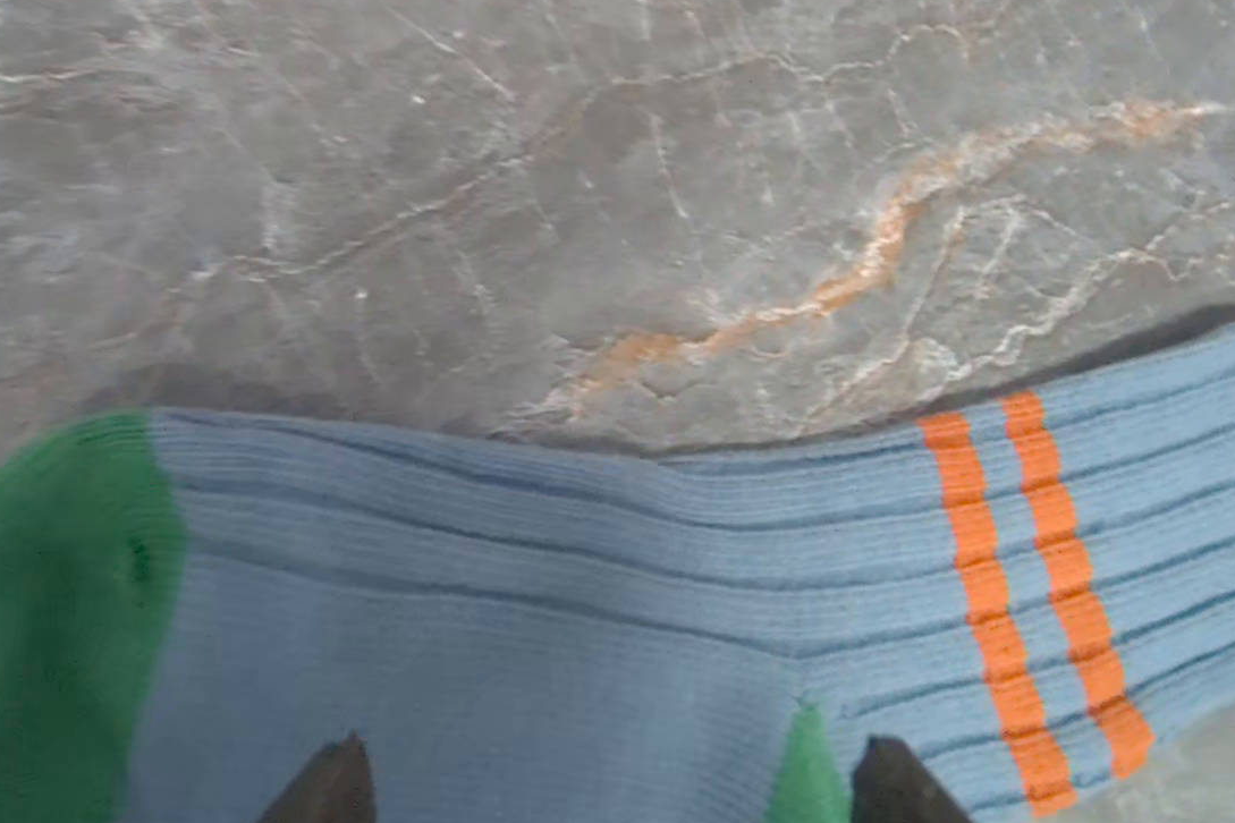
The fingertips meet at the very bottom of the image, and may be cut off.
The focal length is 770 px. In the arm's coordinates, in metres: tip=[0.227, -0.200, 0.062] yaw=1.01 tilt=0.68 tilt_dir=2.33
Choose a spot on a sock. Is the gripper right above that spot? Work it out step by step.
Sock: at (611, 651)
Where the gripper would land: (545, 700)
Gap right in the picture ≈ 0.012 m
Gap up in the picture ≈ 0.007 m
Picture right, in the arm's axes = (cos(yaw), sin(yaw)) = (cos(1.01), sin(1.01)) = (0.532, 0.847)
Picture up, in the arm's axes = (-sin(yaw), cos(yaw)) = (-0.847, 0.532)
Move = gap right × picture right + gap up × picture up = 0.012 × (0.532, 0.847) + 0.007 × (-0.847, 0.532) = (0.000, 0.014) m
New position = tip + move = (0.227, -0.200) + (0.000, 0.014) = (0.227, -0.186) m
Distance to move = √(0.000² + 0.014²) = 0.014 m
Lined up (within 0.02 m)? 0.014 < 0.02, so yes
